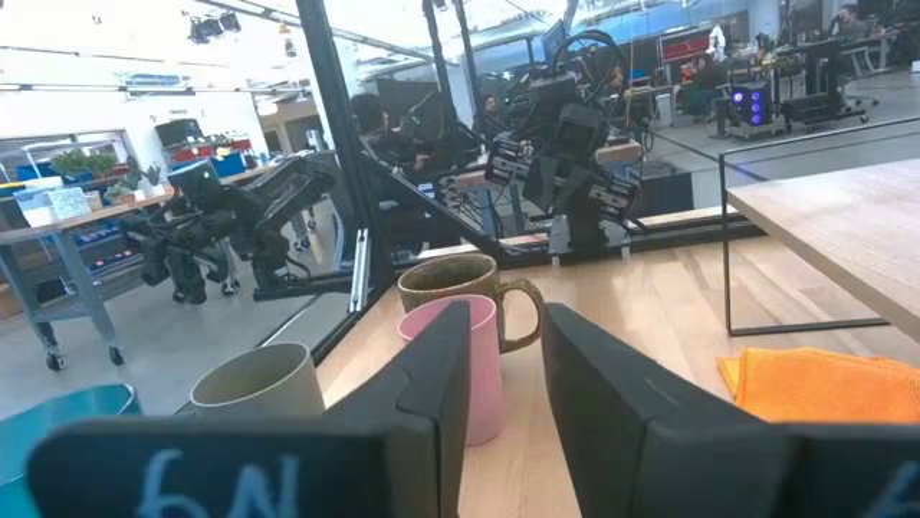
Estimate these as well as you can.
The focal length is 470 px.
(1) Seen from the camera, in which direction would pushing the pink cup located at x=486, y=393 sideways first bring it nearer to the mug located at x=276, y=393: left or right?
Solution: left
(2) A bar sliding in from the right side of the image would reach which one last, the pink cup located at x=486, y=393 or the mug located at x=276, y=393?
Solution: the mug
